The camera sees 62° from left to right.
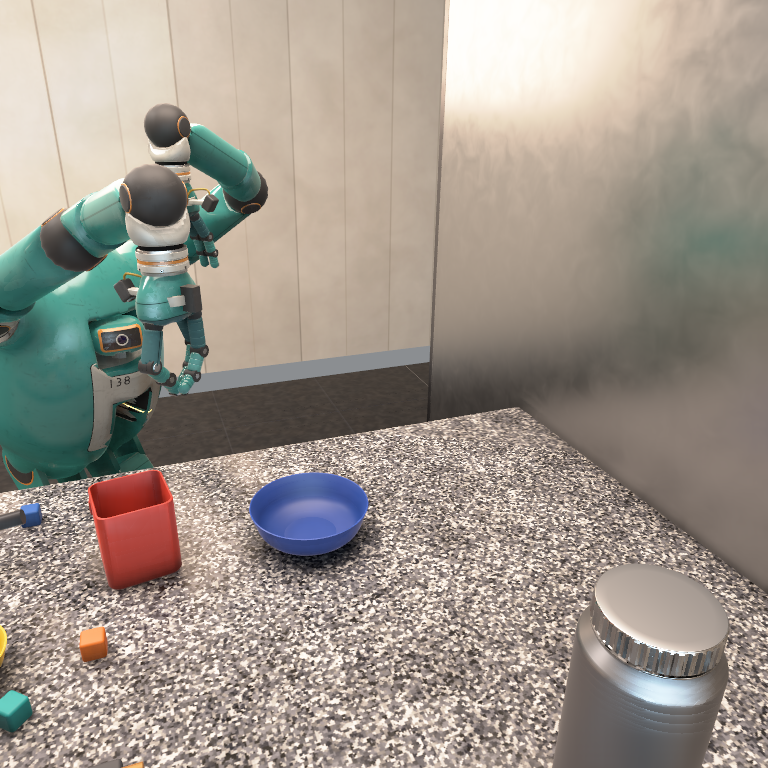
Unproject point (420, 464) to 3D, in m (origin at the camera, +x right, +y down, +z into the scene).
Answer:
(0.069, 0.151, 1.207)

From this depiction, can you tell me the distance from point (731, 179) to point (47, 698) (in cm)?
106.4

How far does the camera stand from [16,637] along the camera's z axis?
80.5 cm

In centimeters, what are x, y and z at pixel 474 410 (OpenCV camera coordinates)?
(23.3, 6.8, 164.9)

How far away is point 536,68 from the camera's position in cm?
122.4

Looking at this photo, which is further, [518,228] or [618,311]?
[518,228]

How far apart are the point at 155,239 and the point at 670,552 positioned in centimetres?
85.0

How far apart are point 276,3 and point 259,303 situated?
1.598 meters

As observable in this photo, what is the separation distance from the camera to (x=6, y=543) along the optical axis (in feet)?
3.200

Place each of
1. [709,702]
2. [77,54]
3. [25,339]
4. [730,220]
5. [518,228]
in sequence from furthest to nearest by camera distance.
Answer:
[77,54]
[518,228]
[25,339]
[730,220]
[709,702]

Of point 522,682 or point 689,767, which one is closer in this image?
point 689,767

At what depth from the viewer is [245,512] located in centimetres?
105.8

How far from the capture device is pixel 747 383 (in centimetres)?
88.1

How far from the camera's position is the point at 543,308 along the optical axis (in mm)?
1306

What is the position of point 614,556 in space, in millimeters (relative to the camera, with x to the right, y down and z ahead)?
(347, 260, 966)

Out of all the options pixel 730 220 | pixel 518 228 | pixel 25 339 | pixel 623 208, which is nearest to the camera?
pixel 730 220

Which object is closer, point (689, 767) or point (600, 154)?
point (689, 767)

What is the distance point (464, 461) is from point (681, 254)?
0.519 m

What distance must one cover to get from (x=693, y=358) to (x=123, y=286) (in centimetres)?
81.1

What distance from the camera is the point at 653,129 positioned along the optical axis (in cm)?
97.6

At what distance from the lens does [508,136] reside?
4.402 feet

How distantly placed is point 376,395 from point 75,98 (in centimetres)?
214.4

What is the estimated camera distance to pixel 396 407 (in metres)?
3.519
